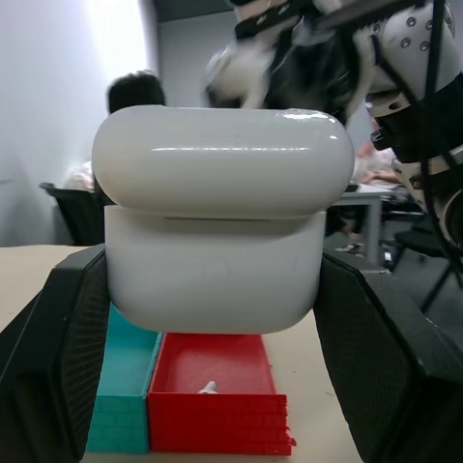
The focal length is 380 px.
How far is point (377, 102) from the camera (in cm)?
27.4
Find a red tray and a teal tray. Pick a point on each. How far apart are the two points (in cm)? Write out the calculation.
Red tray: at (241, 419), depth ≈ 21.8 cm
Teal tray: at (119, 425), depth ≈ 22.3 cm
Difference in the image plane ≈ 7.1 cm
Depth difference = 22.3 - 21.8 = 0.5 cm
Total distance = √(difference in the image plane² + depth difference²) = √(7.1² + 0.5²) = 7.1 cm
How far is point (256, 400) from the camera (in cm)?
21.4
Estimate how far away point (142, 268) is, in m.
0.085
